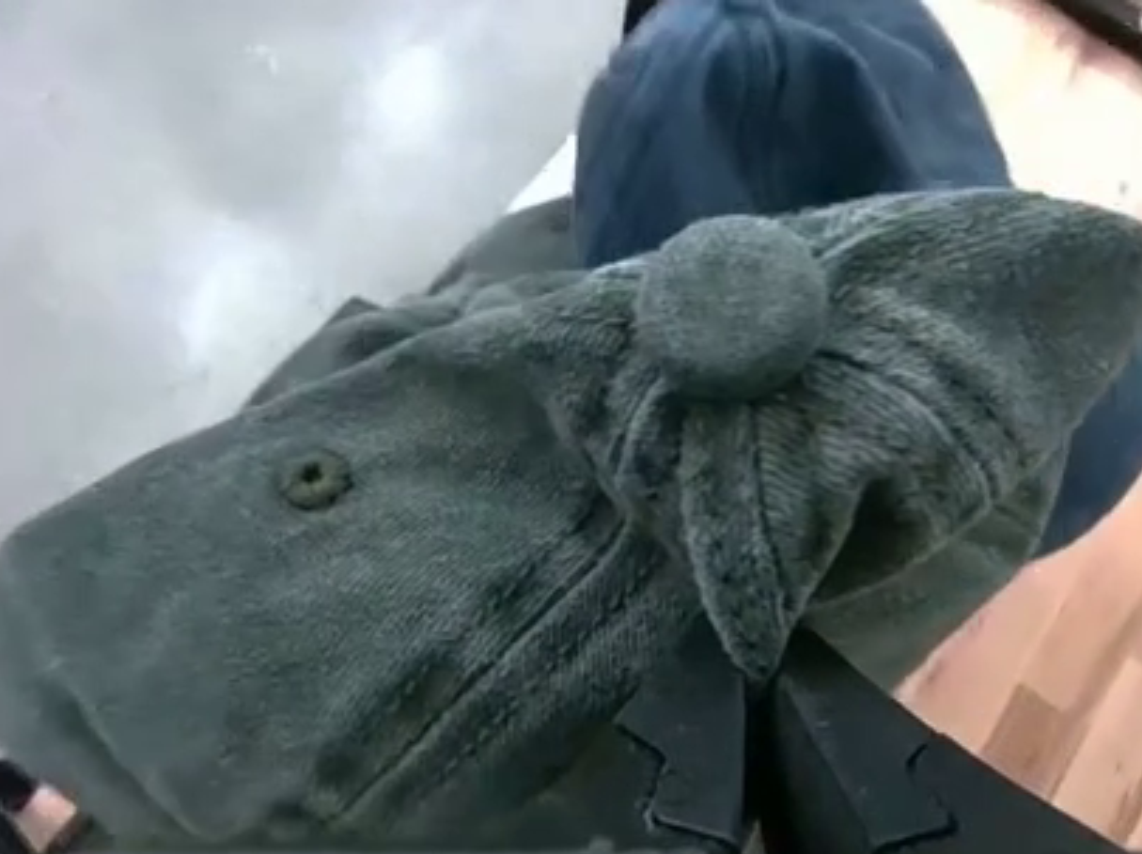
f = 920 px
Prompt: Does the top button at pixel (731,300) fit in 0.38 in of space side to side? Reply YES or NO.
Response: NO.

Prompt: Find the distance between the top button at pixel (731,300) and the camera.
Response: Maybe 9.4 cm.

